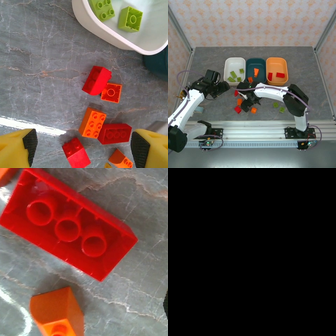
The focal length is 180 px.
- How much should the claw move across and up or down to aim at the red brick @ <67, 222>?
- Left by 0.5 cm, up by 3.4 cm.
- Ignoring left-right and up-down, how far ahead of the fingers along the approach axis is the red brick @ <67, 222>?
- 1.6 cm.
